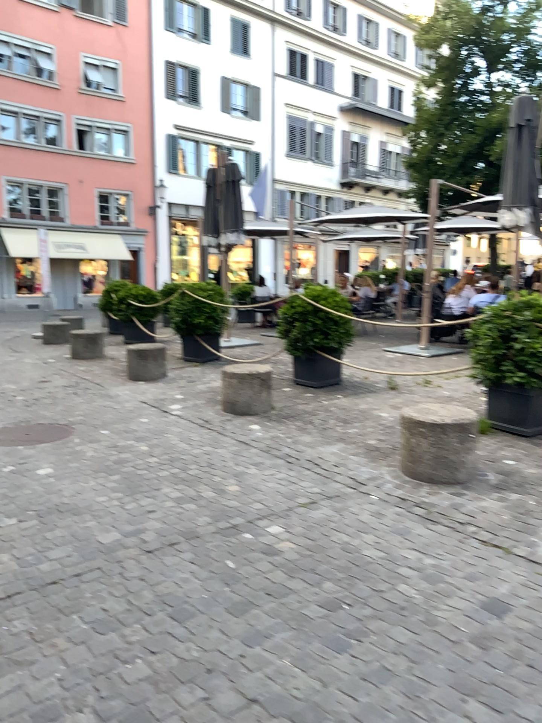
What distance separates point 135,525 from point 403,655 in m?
1.57

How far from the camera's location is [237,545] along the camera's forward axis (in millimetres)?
2938

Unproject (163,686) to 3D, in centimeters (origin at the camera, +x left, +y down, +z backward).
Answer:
(34, 106, -192)

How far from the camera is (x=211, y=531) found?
3096 mm

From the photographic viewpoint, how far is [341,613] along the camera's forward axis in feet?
7.70

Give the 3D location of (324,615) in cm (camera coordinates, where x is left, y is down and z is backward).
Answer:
(-21, 101, -233)

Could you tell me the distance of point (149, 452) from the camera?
4465 millimetres

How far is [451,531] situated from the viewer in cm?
315

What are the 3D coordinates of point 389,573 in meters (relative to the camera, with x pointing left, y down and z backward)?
(-0.53, 0.97, -2.68)

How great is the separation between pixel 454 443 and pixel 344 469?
0.77 m

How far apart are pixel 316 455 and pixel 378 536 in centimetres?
146

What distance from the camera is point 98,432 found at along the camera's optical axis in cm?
498

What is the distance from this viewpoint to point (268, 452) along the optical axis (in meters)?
4.56

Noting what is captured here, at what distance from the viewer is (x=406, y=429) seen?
390cm

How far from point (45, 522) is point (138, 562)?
71cm

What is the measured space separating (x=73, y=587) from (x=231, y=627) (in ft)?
2.41

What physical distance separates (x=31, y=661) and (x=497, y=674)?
156 centimetres

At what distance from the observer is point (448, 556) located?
2852 millimetres
